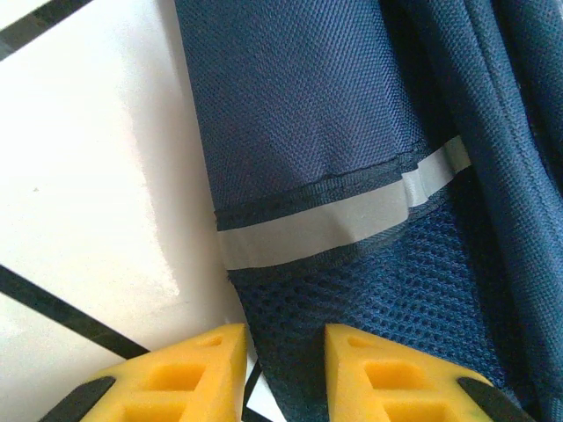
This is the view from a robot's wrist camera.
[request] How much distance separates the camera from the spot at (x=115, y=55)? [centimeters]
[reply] ~8.1 centimeters.
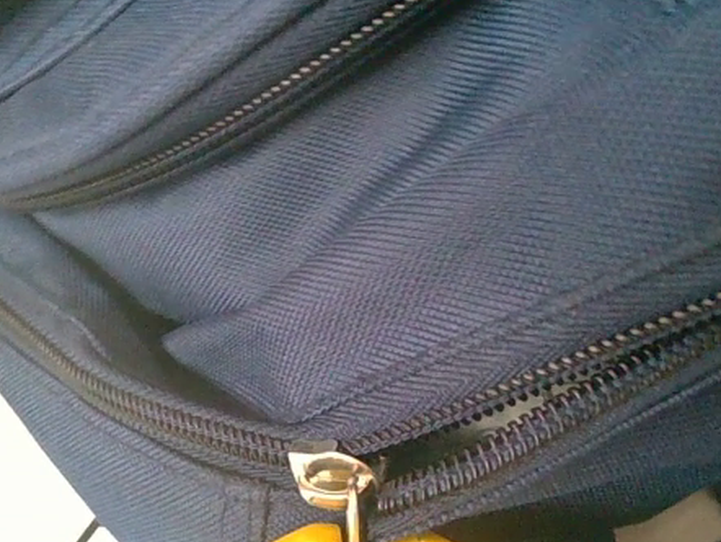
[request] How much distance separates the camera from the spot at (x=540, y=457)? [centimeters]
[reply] ~7.7 centimeters.
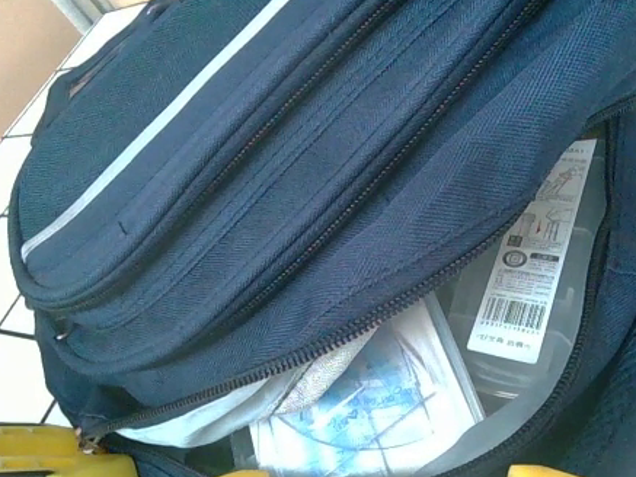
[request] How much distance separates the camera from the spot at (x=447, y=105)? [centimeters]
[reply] ~15.7 centimeters.
